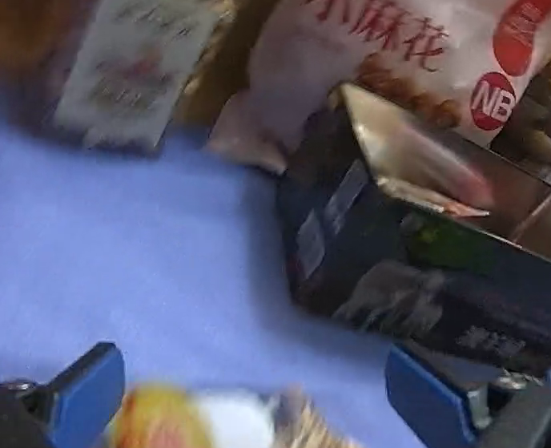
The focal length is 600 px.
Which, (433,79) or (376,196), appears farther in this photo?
(433,79)

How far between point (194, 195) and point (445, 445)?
9.95 inches

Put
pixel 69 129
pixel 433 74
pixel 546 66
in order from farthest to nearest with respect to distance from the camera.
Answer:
1. pixel 546 66
2. pixel 433 74
3. pixel 69 129

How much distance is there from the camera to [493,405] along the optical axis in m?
0.10

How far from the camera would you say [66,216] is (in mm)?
263

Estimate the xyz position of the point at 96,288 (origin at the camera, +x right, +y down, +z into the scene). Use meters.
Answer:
(-0.074, 0.027, 0.237)

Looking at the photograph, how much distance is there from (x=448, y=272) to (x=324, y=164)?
0.09 m

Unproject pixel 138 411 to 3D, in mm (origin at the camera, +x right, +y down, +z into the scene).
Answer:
(-43, 59, 177)

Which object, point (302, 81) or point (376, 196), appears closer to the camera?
point (376, 196)

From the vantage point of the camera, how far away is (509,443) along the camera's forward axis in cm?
7.8

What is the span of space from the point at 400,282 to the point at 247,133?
0.532 ft

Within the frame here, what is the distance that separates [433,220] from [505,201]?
6.69 inches

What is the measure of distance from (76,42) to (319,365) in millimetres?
198

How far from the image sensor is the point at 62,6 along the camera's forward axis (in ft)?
0.91

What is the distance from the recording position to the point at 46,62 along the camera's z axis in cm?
29.1

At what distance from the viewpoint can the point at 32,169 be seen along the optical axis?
0.912 feet

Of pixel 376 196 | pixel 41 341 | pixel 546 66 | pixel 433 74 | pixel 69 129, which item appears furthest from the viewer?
pixel 546 66

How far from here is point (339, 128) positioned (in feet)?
1.07

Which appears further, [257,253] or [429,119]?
[429,119]

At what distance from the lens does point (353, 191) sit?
0.28 m

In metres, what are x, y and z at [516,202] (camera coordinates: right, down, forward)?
(0.178, -0.015, 0.416)

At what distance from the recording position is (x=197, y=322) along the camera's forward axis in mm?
255

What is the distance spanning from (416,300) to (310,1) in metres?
0.19
